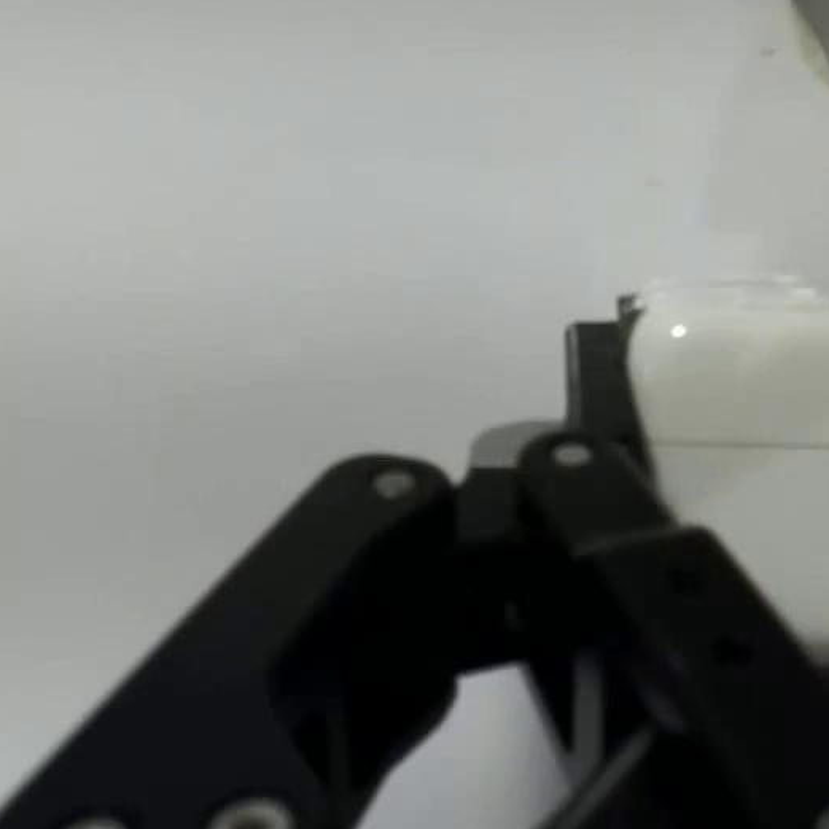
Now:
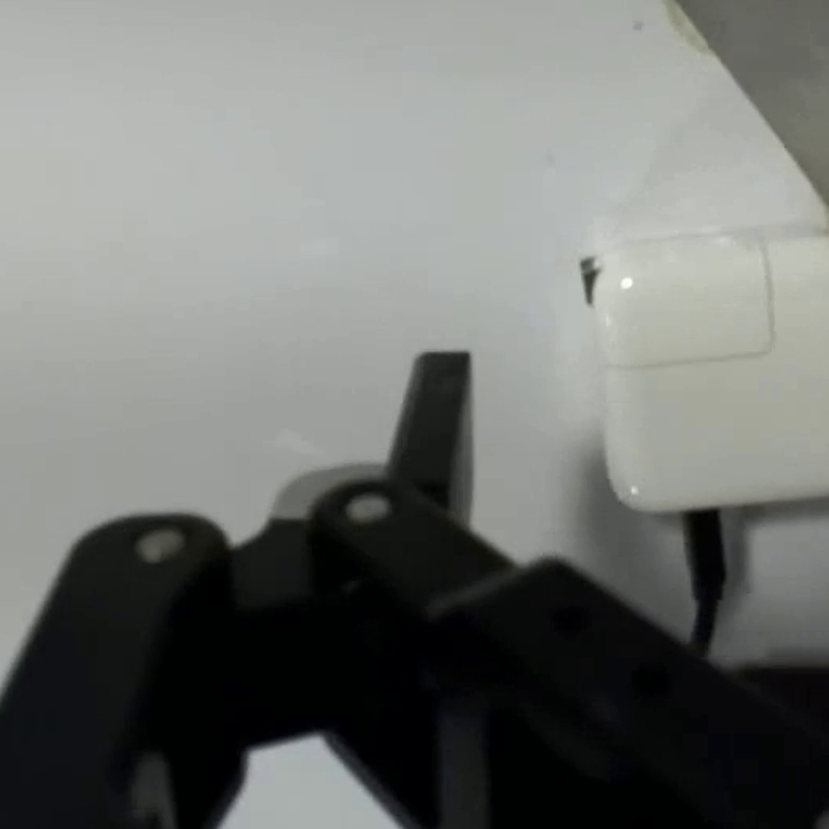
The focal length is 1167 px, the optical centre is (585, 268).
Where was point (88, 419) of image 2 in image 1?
[126, 403]
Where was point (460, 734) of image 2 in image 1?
on the gripper
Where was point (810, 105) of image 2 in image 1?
out of view
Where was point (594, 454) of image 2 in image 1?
hidden
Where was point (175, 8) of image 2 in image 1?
out of view
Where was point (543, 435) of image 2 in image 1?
hidden
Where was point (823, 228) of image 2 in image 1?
out of view
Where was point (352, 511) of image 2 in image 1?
on the gripper
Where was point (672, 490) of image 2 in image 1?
hidden
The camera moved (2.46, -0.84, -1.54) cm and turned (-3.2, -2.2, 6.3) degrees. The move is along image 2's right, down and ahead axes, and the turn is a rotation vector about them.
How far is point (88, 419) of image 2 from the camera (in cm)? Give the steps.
Match in image 1: (126, 403)
Lens distortion: small
Without the rotation = (126, 403) rotated by (3.2, 2.2, -6.3) degrees = (193, 382)
Shift in x = 193 - 88 = 105 px
Pixels from centre = 193 - 585 = -392 px
Depth = (focal length * move right - pixels from centre * move ahead) / shift = (1167 * 2.46 - (-392) * (-1.54)) / 105 = (2870.82 - 603.68) / 105 = 2267.14 / 105 = 21.6 cm
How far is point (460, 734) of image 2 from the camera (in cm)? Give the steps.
Match in image 1: it moves with the camera, so can't triangulate
Estimated depth ~ 9.7 cm
